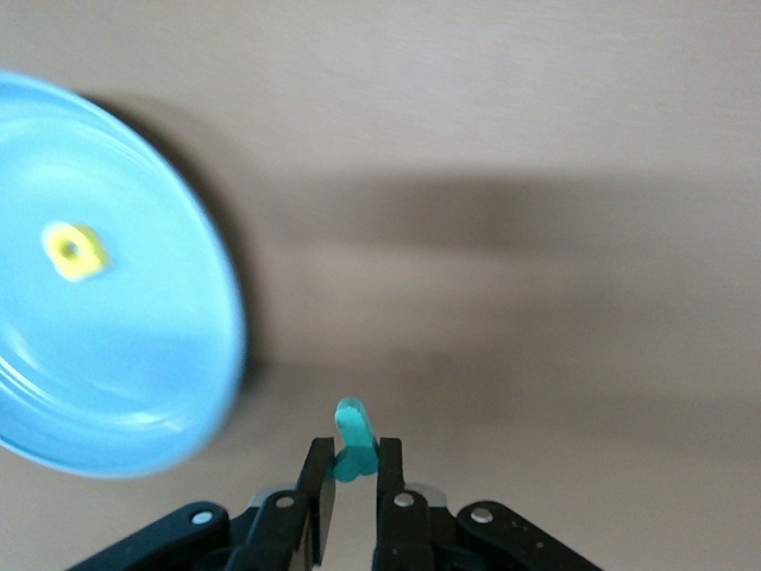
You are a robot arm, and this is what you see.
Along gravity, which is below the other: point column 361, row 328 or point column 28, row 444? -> point column 361, row 328
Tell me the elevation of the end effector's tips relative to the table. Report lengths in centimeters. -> 7 cm
